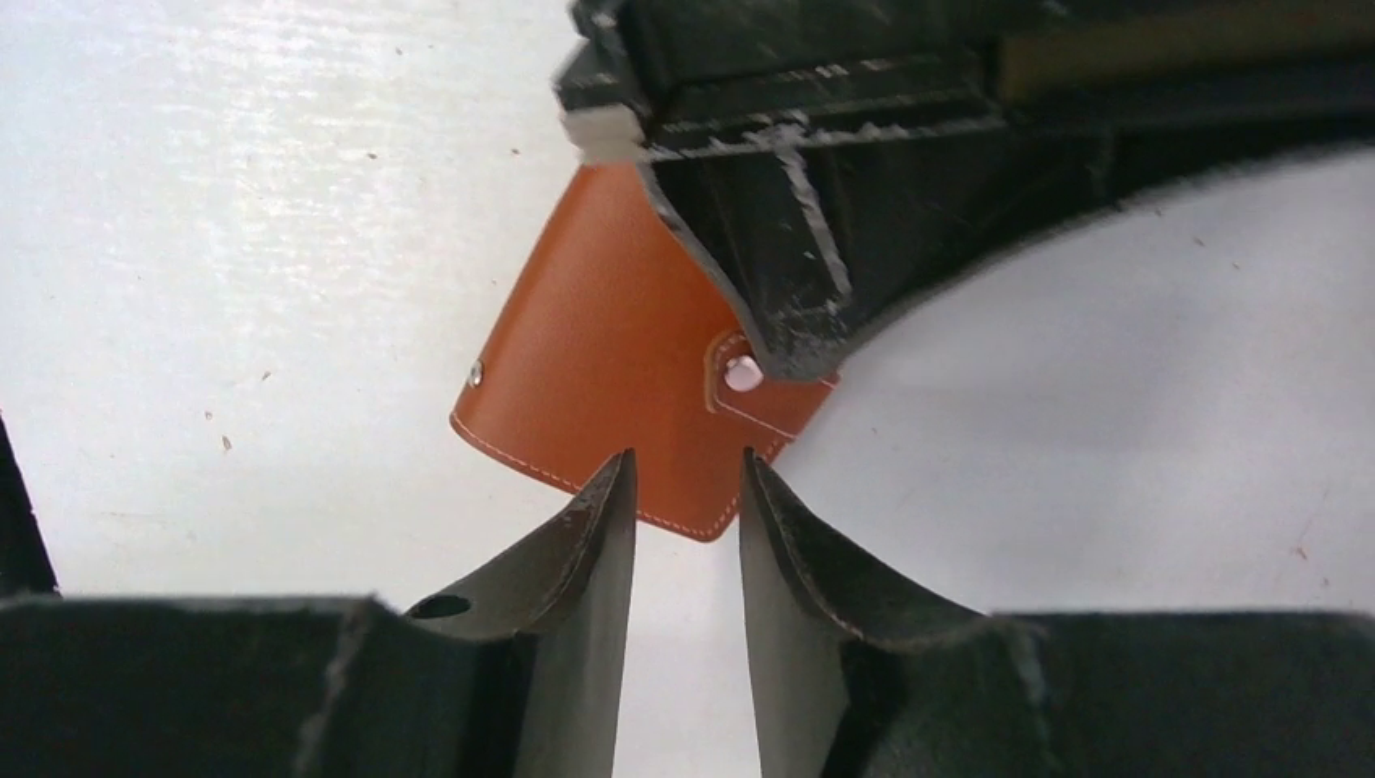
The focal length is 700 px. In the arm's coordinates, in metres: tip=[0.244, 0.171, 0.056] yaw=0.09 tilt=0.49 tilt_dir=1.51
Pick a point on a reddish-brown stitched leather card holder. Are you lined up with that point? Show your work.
Reddish-brown stitched leather card holder: at (613, 347)
Spot straight below the gripper: (678, 415)
Offset right in the image ≈ -0.015 m
Offset up in the image ≈ 0.018 m
Image right, in the arm's axes = (cos(yaw), sin(yaw)) = (cos(0.09), sin(0.09)) = (0.996, 0.090)
Image up, in the arm's axes = (-sin(yaw), cos(yaw)) = (-0.090, 0.996)
Move = offset right × image right + offset up × image up = -0.015 × (0.996, 0.090) + 0.018 × (-0.090, 0.996) = (-0.017, 0.017) m
Goal = tip + move = (0.244, 0.171) + (-0.017, 0.017) = (0.227, 0.188) m
Distance to move = √((-0.017)² + 0.017²) = 0.024 m
Lined up (within 0.02 m)? 0.024 ≥ 0.02, so no
